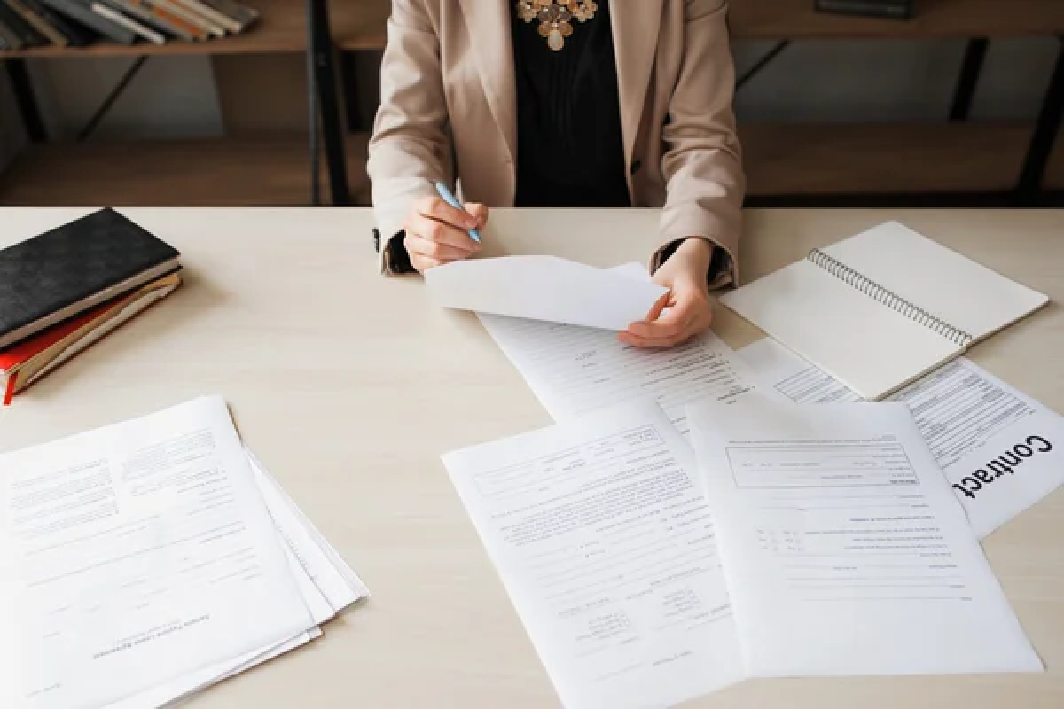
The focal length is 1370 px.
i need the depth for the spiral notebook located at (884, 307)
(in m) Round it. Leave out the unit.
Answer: 1.4
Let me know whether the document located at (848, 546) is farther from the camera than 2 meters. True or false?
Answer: false
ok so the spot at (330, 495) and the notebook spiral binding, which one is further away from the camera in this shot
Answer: notebook spiral binding
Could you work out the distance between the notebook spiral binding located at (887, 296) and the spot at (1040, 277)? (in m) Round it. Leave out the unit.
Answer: 0.2
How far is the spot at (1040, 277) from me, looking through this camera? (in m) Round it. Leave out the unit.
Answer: 1.5
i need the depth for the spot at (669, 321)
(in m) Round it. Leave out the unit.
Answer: 1.3
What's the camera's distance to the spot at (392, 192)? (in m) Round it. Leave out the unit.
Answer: 1.5
